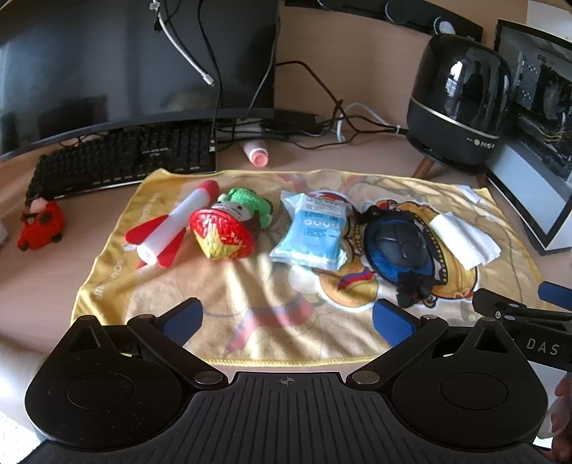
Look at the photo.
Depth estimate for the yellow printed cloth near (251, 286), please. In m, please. 0.282 metres
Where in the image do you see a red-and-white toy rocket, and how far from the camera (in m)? (174, 229), 0.298 metres
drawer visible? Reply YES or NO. NO
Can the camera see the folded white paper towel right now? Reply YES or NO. YES
